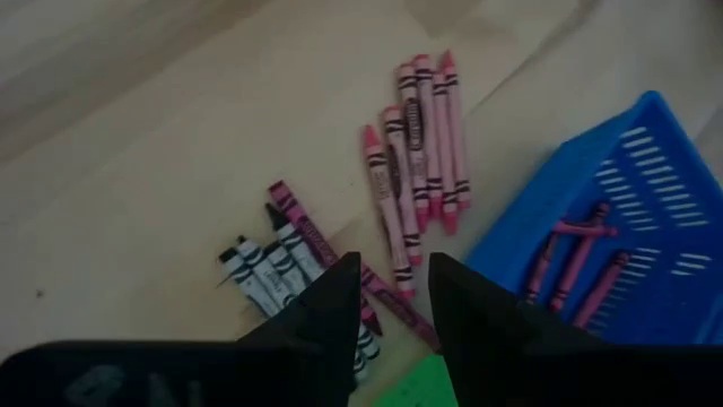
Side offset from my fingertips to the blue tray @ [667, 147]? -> Right: 15.5cm.
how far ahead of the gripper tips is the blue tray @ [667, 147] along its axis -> 10.1cm.
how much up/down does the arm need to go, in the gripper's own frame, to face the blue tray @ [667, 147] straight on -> Up: 1.9cm.
